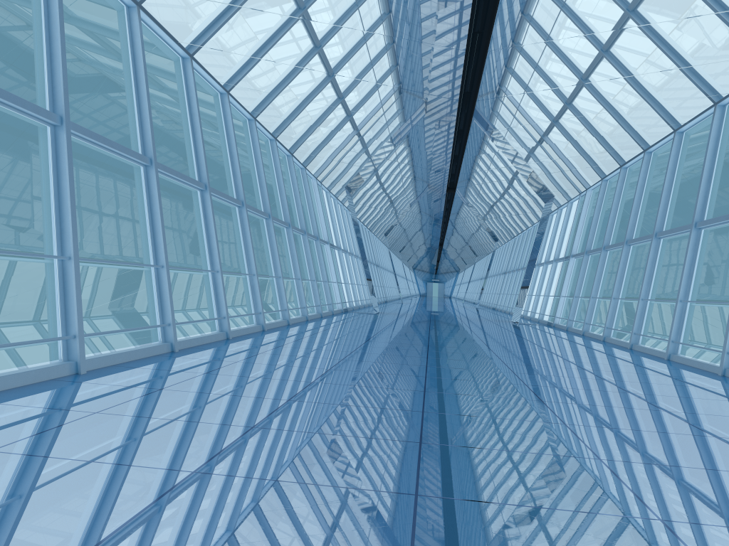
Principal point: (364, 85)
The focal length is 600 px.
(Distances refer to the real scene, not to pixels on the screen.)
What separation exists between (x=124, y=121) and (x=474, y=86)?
32.3m

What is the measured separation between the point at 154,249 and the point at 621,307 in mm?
25137

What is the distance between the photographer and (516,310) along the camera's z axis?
842 inches

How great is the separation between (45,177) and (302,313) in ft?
95.3

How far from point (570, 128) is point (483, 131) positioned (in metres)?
1.93

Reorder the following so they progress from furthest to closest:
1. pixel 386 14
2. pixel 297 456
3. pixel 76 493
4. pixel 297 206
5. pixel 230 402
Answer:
1. pixel 297 206
2. pixel 386 14
3. pixel 230 402
4. pixel 297 456
5. pixel 76 493

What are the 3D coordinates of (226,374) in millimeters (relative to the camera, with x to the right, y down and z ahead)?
(-1286, 2686, 5597)

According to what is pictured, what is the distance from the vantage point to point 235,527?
216cm

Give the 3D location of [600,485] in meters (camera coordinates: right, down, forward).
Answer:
(1.14, 1.94, 2.91)

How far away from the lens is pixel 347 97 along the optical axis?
1037 cm

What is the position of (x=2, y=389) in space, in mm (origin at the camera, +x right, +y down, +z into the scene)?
(-2554, 2151, 4252)

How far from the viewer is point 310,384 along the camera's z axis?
17.5 ft

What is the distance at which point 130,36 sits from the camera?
8.40 metres

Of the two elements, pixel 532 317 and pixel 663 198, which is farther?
pixel 532 317

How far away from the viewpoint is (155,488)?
2498 millimetres

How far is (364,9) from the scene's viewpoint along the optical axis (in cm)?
674

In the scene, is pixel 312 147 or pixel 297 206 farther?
pixel 297 206

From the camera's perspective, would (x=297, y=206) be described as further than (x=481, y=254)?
No

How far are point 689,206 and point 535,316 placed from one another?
44.9 ft

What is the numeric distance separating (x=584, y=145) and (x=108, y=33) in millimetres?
36552

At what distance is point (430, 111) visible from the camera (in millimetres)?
9947

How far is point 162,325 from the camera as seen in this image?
6.94 metres

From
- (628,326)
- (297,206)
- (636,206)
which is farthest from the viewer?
(628,326)
